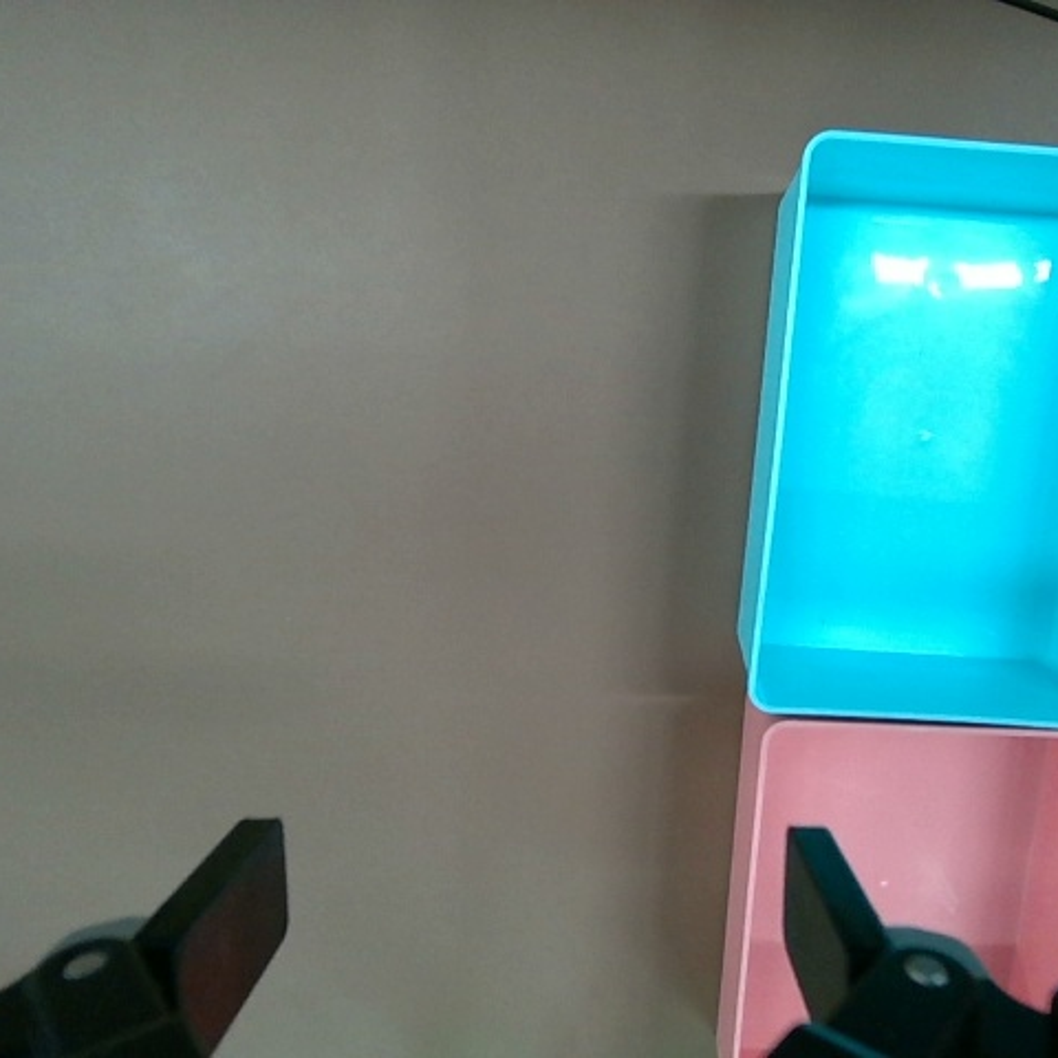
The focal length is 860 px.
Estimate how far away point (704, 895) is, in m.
0.63
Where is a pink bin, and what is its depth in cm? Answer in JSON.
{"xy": [997, 838], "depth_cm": 61.7}
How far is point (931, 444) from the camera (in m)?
0.57
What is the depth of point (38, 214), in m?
0.54
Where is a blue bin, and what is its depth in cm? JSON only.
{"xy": [1001, 318], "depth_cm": 55.5}
